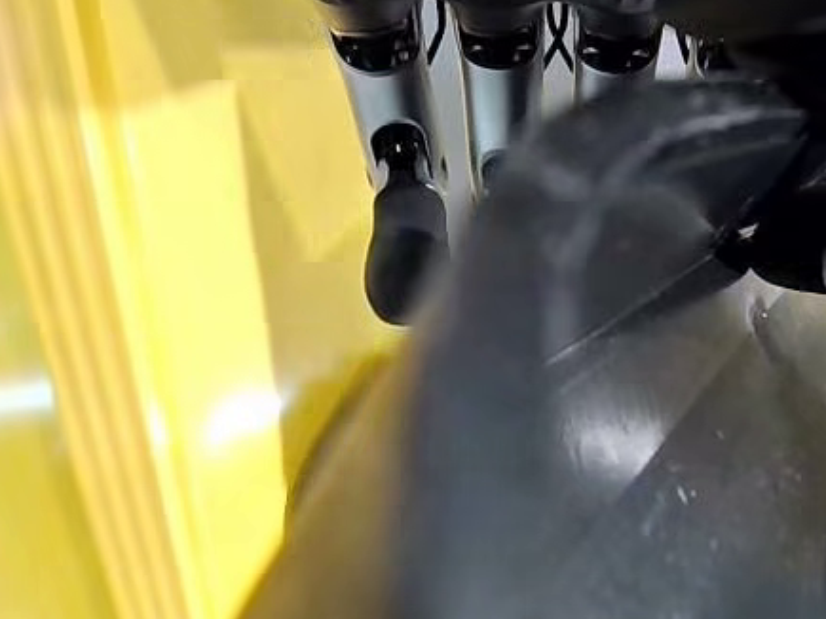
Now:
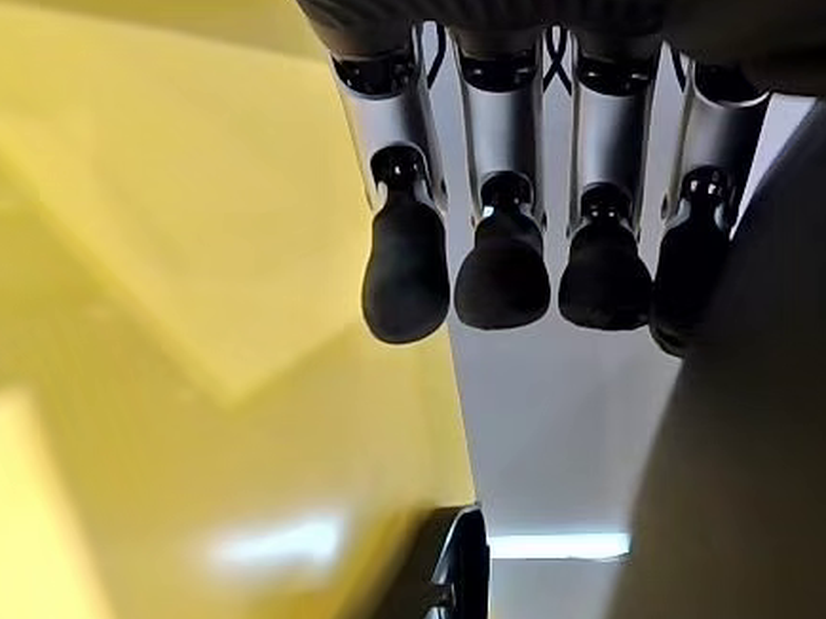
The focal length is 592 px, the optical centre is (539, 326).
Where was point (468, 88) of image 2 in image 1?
on the gripper
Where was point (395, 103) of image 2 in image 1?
on the gripper
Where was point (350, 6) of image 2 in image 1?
on the gripper
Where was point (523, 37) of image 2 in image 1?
on the gripper
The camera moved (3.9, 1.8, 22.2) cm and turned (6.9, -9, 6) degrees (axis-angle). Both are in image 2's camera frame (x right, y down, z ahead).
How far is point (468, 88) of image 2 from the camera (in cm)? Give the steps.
In image 1: it moves with the camera, so can't triangulate
Estimated depth ≈ 11.4 cm
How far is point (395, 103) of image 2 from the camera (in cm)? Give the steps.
In image 1: it moves with the camera, so can't triangulate
Estimated depth ≈ 11.0 cm
